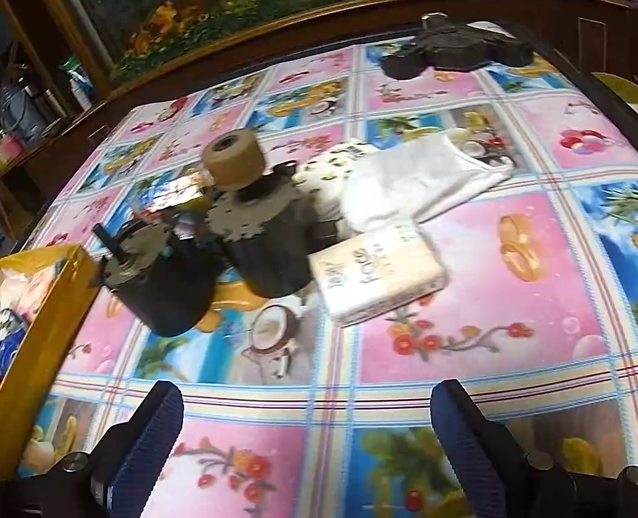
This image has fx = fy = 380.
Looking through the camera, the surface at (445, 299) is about 7.6 in away.
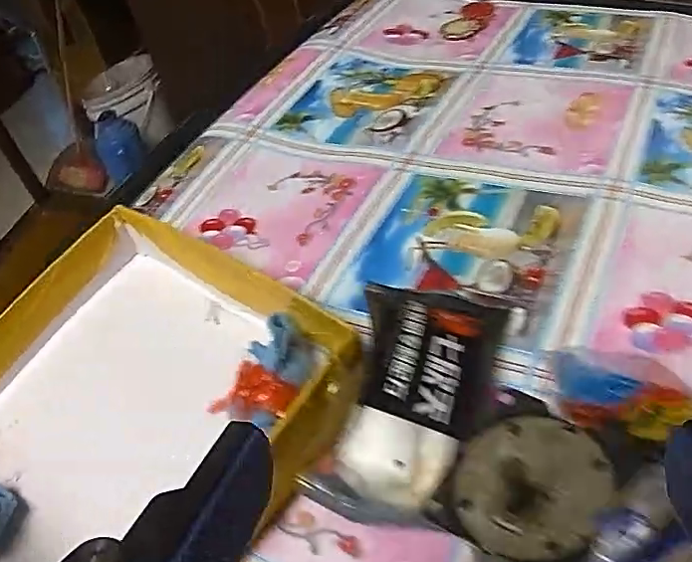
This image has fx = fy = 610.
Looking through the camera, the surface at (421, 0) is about 24.3 in away.
